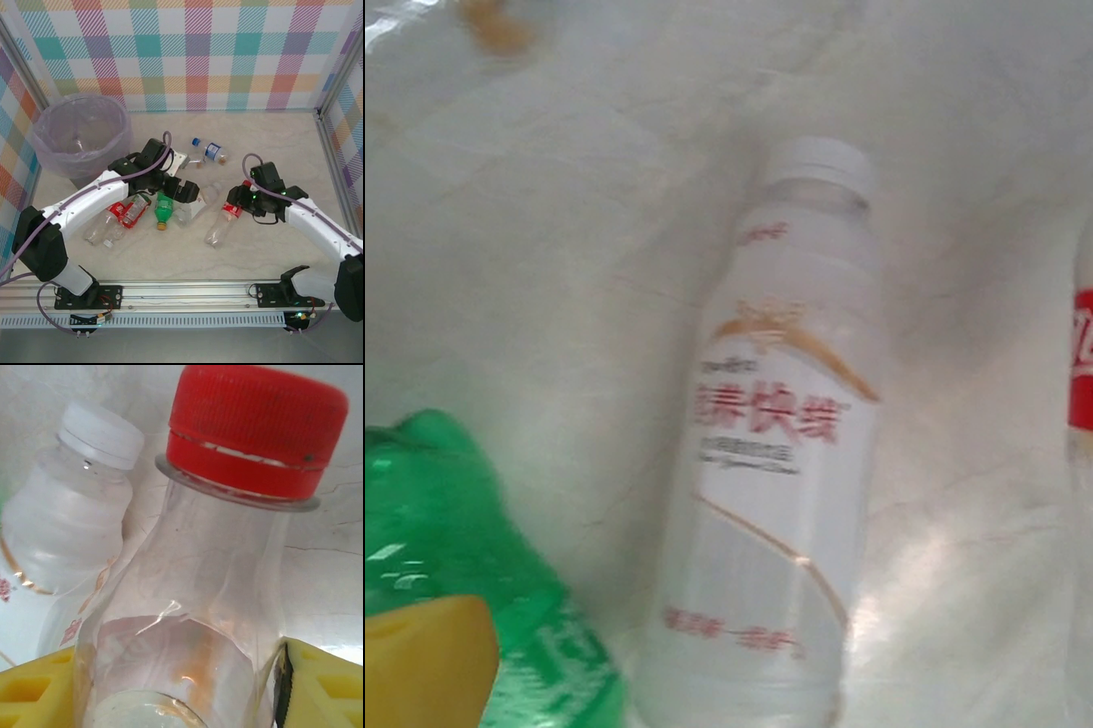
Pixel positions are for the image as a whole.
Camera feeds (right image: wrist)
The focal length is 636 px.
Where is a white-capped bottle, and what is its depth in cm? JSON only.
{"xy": [775, 468], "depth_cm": 19.1}
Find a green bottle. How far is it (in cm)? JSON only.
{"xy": [444, 549], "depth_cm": 17.0}
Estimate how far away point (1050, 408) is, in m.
0.30
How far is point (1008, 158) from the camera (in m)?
0.31
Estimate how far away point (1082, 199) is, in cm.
32.3
